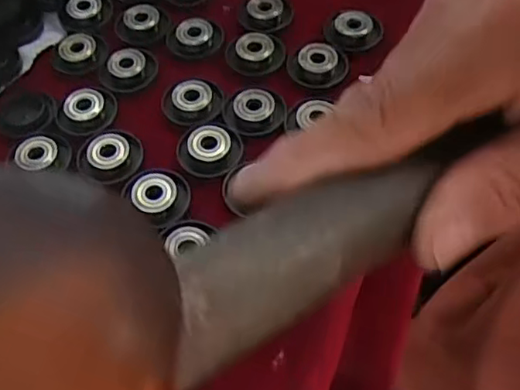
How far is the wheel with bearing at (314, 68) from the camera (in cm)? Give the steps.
Edges: (286, 66), (349, 66)
Actual size ~ 3.4 cm
Apparent size = 349 - 286 = 63 px
Focal length ~ 610 px
Depth = focal length * actual size / apparent size = 610 * 3.4 / 63 = 32.9 cm
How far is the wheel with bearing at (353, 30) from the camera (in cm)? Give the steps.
Edges: (323, 30), (383, 30)
Actual size ~ 3.4 cm
Apparent size = 383 - 323 = 60 px
Depth = focal length * actual size / apparent size = 610 * 3.4 / 60 = 34.6 cm
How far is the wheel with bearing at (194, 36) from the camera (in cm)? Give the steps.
Edges: (166, 38), (223, 38)
Actual size ~ 3.3 cm
Apparent size = 223 - 166 = 57 px
Depth = focal length * actual size / apparent size = 610 * 3.3 / 57 = 35.3 cm
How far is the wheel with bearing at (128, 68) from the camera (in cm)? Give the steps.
Edges: (99, 72), (157, 72)
Actual size ~ 3.2 cm
Apparent size = 157 - 99 = 58 px
Depth = focal length * actual size / apparent size = 610 * 3.2 / 58 = 33.7 cm
